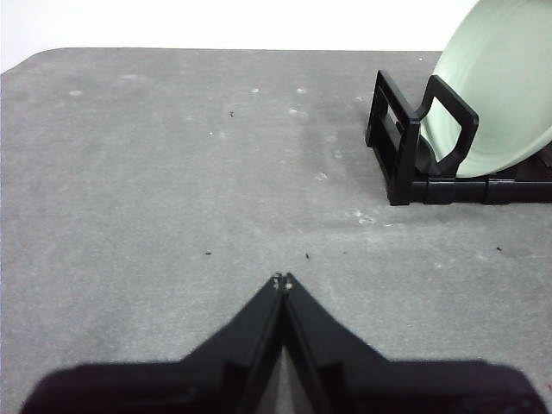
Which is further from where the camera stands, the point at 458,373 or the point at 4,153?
the point at 4,153

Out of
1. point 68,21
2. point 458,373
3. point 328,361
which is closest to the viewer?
point 458,373

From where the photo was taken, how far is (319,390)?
0.073m

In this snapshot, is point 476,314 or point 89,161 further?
point 89,161

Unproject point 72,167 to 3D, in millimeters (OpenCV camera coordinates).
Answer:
(-195, -37, 365)

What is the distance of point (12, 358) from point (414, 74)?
0.591 metres

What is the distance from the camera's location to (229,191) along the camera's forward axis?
0.343 metres

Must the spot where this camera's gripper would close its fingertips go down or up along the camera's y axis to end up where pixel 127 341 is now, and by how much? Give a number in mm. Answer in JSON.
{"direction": "down", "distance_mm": 50}

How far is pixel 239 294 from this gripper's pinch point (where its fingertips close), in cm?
12.7

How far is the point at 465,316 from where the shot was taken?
243 mm

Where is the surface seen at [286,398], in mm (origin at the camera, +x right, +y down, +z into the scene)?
(2, 99, 205)

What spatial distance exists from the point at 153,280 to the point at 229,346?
7.56 inches

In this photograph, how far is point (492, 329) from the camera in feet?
0.774

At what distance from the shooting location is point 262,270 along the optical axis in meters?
0.271

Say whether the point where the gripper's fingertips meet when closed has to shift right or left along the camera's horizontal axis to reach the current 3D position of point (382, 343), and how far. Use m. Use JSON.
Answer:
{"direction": "right", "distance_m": 0.058}

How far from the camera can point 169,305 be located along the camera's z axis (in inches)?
9.65

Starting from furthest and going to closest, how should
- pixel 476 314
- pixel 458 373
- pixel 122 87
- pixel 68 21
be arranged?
pixel 68 21 → pixel 122 87 → pixel 476 314 → pixel 458 373

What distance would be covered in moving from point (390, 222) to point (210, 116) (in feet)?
0.844

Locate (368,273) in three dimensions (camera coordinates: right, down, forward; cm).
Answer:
(6.0, 4.6, 27.1)

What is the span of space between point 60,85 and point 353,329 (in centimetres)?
49.8

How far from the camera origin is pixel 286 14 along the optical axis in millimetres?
658

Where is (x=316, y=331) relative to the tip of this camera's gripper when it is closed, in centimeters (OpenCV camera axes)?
(0.8, 0.2, -4.2)

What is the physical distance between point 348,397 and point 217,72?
23.02 inches

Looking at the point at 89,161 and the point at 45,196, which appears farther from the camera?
the point at 89,161

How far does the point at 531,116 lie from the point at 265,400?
31.2 centimetres

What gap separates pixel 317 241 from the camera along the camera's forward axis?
0.296 metres

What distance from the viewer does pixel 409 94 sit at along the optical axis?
53.5cm
